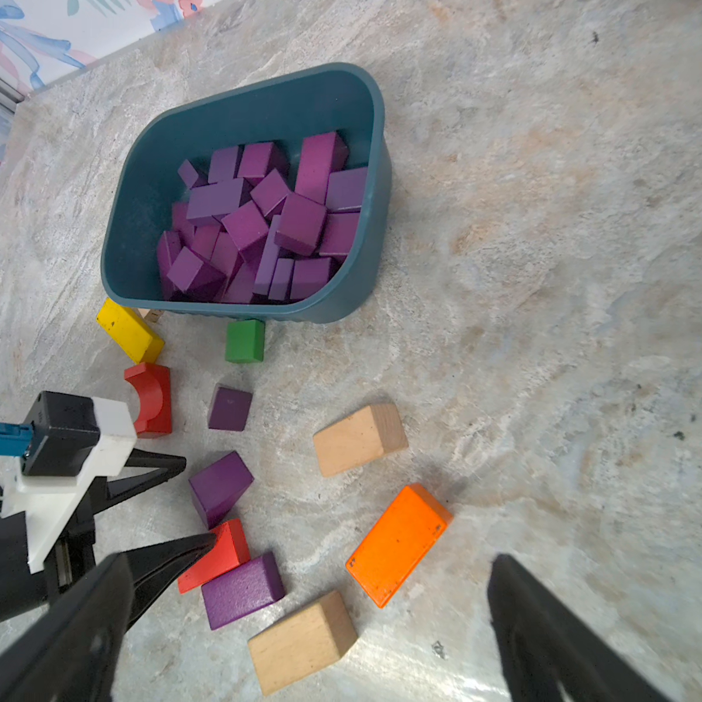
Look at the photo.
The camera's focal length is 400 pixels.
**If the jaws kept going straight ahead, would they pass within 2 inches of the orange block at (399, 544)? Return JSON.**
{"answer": false}

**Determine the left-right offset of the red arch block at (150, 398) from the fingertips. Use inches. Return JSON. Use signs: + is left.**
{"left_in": 6.2}

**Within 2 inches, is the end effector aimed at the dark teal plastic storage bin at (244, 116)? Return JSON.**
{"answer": false}

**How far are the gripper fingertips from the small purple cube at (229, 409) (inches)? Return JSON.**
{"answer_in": 9.3}

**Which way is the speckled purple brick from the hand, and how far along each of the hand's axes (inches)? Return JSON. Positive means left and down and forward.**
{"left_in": 2.2, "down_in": 7.3, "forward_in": 4.8}

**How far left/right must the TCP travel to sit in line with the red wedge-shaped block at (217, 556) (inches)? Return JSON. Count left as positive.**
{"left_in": 3.1}

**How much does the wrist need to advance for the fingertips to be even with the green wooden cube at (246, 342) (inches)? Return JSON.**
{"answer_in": 9.3}

